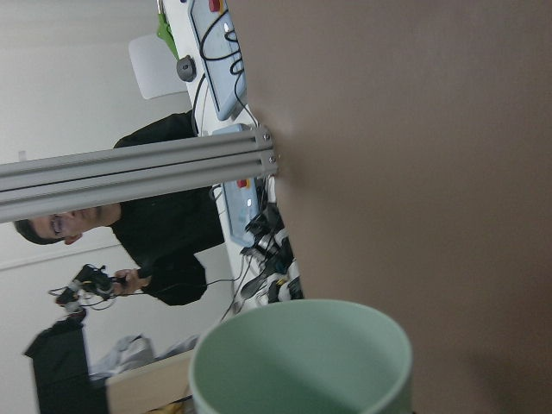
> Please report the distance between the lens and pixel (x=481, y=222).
Estimated at 29.0 centimeters.
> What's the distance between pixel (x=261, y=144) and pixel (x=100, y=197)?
The distance is about 22.0 centimeters.
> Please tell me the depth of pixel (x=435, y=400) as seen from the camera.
Roughly 37.0 centimeters from the viewpoint.
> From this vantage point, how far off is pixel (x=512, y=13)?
Maybe 23.8 centimeters.
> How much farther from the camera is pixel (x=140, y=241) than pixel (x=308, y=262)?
By about 99.9 centimeters.
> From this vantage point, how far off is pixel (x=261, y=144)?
56.0 centimeters, roughly.
